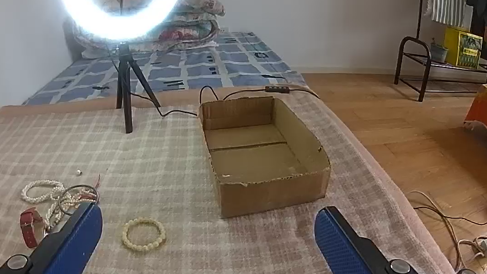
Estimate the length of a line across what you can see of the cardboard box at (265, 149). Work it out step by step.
True size: about 18.7 cm
Edges: (211, 161), (317, 138)
Size in the image = sqrt((317 - 211)^2 + (161 - 138)^2) = 108 px
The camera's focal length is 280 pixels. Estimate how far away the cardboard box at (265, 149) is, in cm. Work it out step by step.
Depth = focal length * true size / size in the image = 280 * 18.7 / 108 = 48.5 cm
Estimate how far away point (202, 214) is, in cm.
38.7
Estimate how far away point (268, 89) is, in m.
0.78
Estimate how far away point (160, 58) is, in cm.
122.1
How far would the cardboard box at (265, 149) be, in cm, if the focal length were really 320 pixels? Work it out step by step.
Depth = focal length * true size / size in the image = 320 * 18.7 / 108 = 55.4 cm
